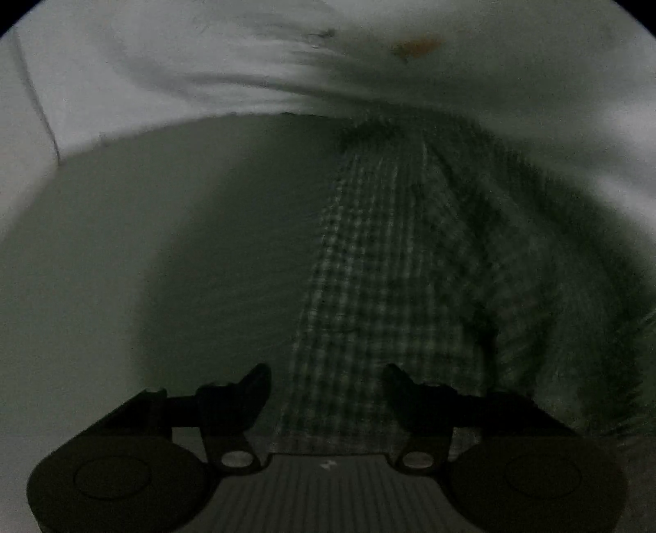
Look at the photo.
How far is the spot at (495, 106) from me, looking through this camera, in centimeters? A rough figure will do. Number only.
31
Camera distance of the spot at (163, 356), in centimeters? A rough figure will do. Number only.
22
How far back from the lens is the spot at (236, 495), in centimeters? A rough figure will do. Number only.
5
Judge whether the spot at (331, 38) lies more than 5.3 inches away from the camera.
yes
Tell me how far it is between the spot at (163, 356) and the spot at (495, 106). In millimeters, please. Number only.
475
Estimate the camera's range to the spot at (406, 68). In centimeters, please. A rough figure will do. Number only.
31
